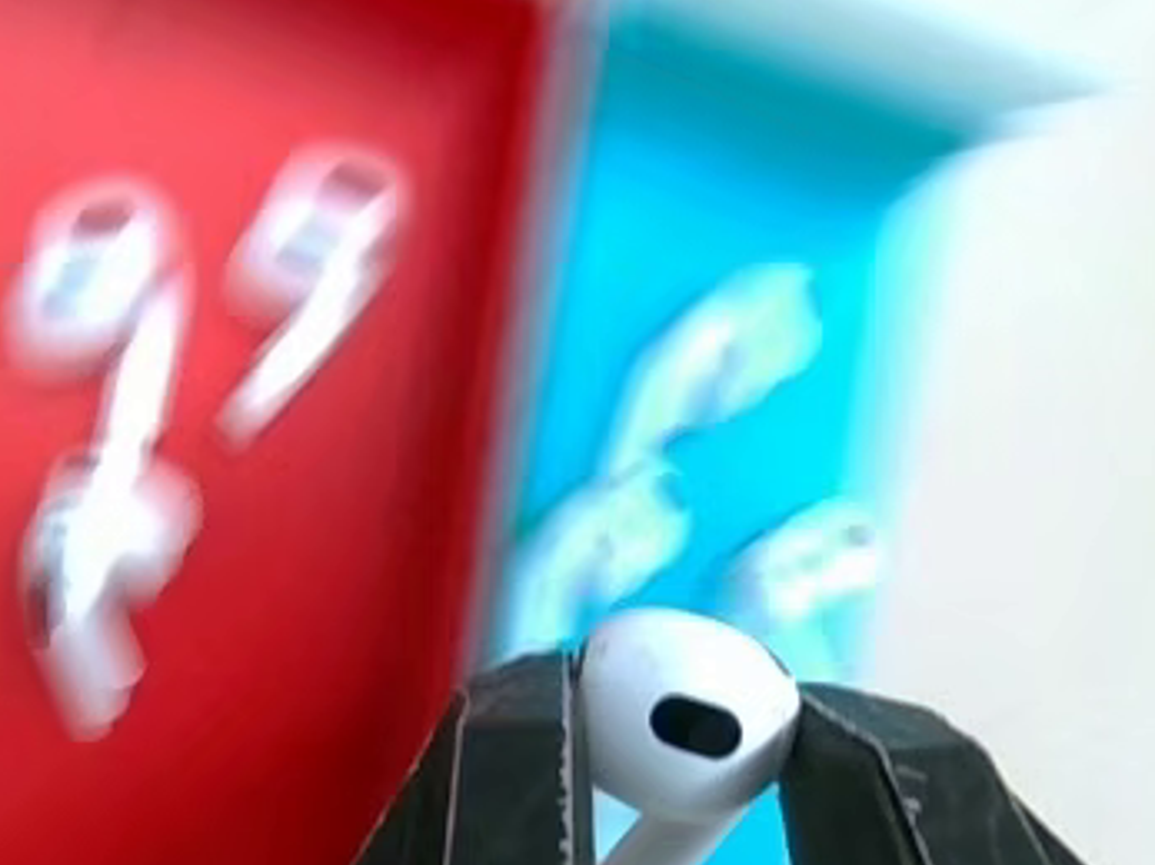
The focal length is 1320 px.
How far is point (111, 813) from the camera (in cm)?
18.1
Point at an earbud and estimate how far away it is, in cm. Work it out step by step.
Position in the image: (311, 254)
Edges: (234, 256), (348, 324)
Apparent size = √((348 - 234)² + (324 - 256)²) = 133 px
Physical size ≈ 1.9 cm
Distance = focal length · physical size / apparent size = 1320 · 1.9 / 133 = 18.9 cm
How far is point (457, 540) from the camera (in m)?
0.179
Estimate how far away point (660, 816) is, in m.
0.102
